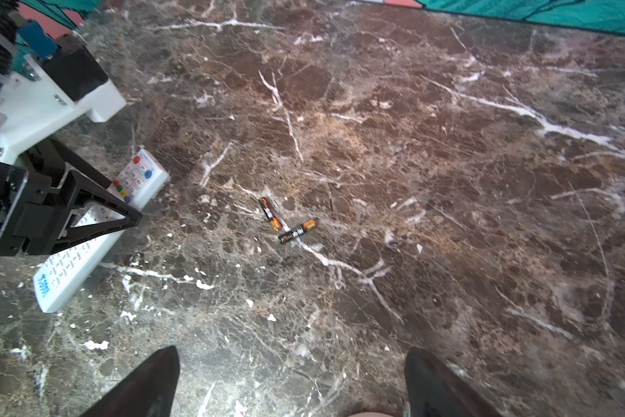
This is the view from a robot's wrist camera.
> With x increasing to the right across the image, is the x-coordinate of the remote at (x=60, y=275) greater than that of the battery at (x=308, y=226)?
no
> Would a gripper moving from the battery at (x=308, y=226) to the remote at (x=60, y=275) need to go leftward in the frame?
yes
